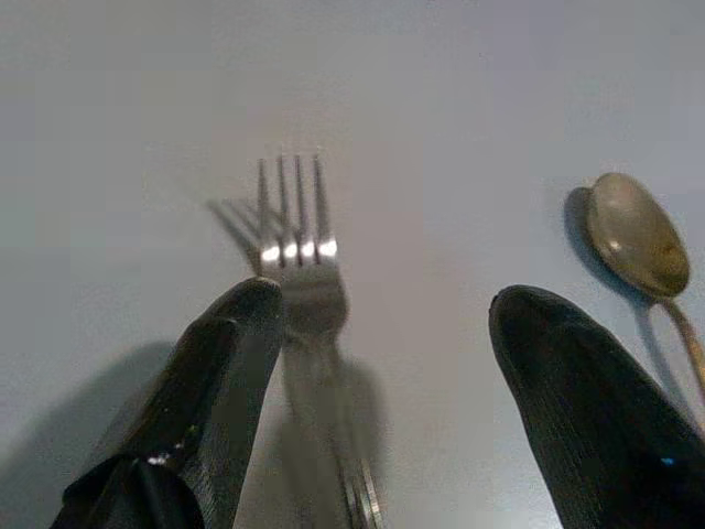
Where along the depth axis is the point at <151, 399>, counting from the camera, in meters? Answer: 0.063 meters
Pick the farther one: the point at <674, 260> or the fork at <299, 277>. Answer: the point at <674, 260>
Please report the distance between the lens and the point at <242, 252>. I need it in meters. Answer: 0.154 meters
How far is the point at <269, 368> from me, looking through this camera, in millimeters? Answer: 95 millimeters
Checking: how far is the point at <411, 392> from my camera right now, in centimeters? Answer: 13.2 centimeters
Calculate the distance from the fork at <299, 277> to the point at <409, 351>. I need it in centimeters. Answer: 4.4 centimeters
